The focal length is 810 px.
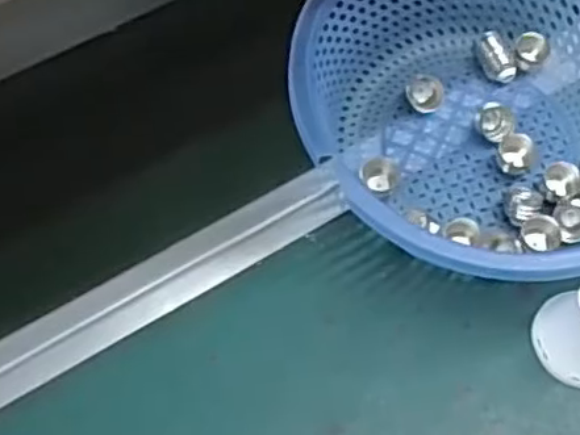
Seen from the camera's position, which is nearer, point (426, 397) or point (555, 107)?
point (426, 397)

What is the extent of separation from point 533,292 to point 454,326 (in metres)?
0.06

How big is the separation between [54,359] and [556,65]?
0.43 metres

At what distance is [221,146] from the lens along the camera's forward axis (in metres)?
0.69

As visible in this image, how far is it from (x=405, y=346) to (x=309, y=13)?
23.1cm

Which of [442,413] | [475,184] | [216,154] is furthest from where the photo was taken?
[216,154]

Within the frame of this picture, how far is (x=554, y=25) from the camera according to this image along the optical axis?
616mm

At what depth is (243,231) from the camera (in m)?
0.59

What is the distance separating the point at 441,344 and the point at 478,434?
0.06m

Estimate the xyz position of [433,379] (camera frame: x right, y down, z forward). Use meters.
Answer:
(0.093, 0.105, 0.527)

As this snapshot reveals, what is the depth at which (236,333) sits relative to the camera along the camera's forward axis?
54.9 cm

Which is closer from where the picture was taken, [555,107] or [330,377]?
[330,377]

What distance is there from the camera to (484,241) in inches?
21.89

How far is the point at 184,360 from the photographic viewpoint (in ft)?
1.78

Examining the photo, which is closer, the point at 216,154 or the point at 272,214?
the point at 272,214

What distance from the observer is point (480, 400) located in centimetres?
51.7

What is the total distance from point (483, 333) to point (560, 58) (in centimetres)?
23.5

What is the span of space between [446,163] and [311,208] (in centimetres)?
10.7

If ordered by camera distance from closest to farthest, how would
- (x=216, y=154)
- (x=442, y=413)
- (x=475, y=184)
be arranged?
(x=442, y=413) < (x=475, y=184) < (x=216, y=154)

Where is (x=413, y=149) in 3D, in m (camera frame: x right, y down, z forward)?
(0.094, -0.052, 0.610)

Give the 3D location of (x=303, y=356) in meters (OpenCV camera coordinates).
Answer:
(0.009, 0.092, 0.539)

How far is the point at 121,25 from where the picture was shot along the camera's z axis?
2.294ft

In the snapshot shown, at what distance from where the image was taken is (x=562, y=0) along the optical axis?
23.70 inches
